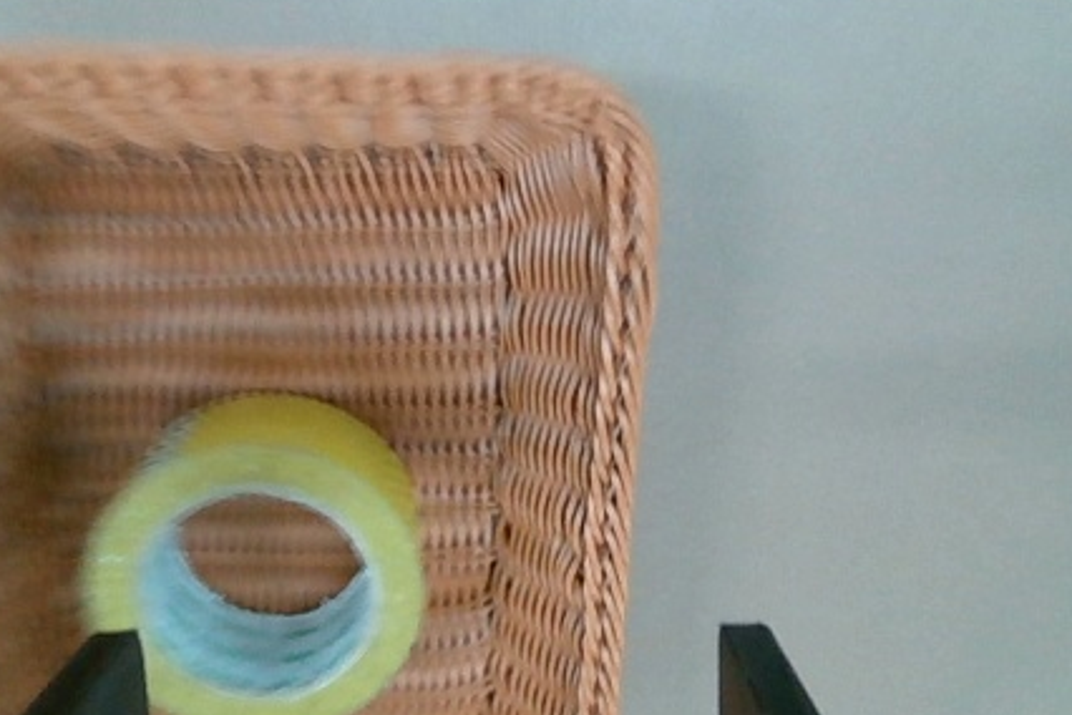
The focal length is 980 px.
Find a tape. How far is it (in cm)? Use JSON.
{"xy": [242, 673], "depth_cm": 34.0}
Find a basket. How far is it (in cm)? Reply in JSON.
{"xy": [79, 245], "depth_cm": 33.5}
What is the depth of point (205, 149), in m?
0.328
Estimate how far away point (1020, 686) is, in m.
0.423
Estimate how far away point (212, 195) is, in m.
0.336
